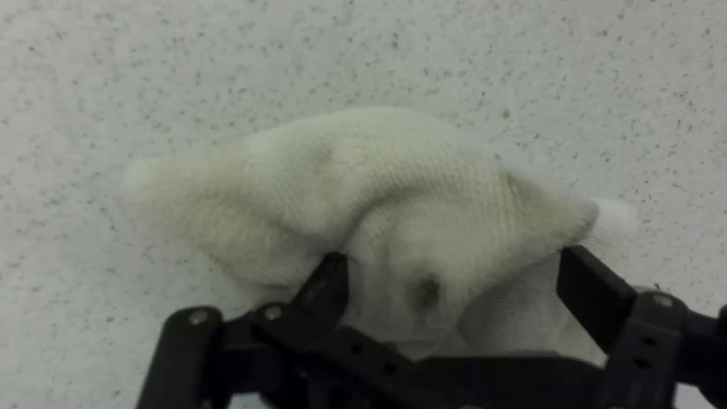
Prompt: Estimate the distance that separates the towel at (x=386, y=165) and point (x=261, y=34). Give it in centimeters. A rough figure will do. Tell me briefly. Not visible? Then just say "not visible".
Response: I'd say 6 centimetres.

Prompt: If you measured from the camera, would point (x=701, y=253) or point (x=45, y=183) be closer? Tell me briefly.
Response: Point (x=45, y=183) is in front.

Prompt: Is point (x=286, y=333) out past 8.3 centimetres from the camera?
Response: yes

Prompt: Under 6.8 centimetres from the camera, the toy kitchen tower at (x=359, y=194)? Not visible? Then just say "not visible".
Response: not visible

